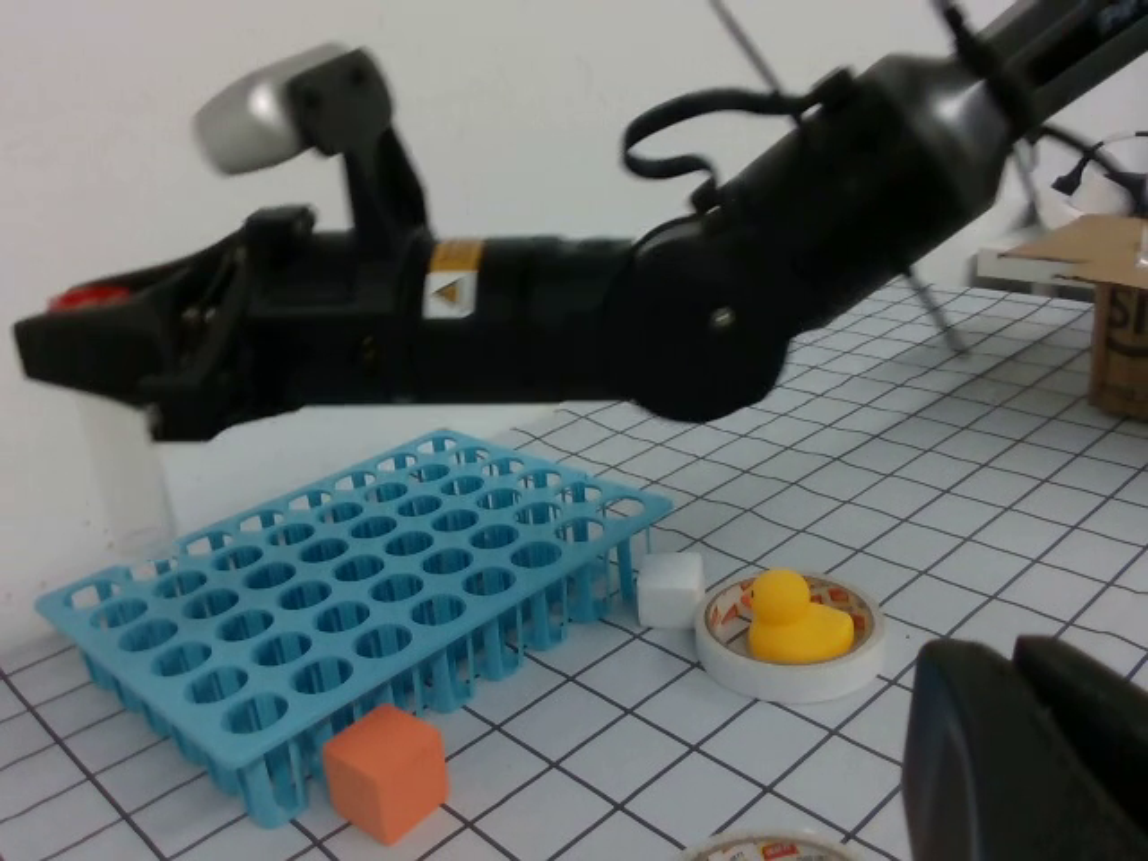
In the robot's view, is the white cube at (668, 589) narrower than 3.2 inches? Answer yes or no. Answer: Yes
In this image, would the white cube at (668, 589) be right or left of the rack at (361, 594)? Answer: Right
